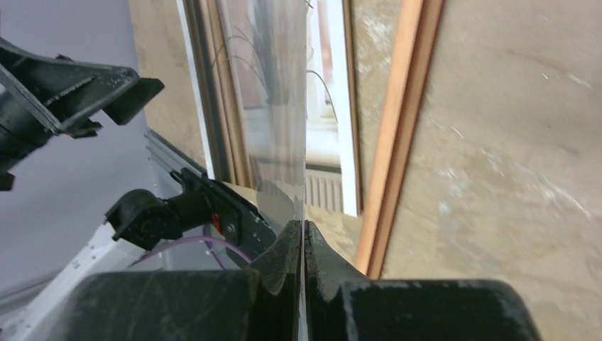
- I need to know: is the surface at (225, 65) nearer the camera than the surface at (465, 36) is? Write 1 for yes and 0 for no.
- 0
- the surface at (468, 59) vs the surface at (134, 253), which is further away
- The surface at (134, 253).
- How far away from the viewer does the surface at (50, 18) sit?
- Roughly 527 millimetres.
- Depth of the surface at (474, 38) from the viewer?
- Roughly 191 millimetres.
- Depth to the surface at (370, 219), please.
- Roughly 267 millimetres.
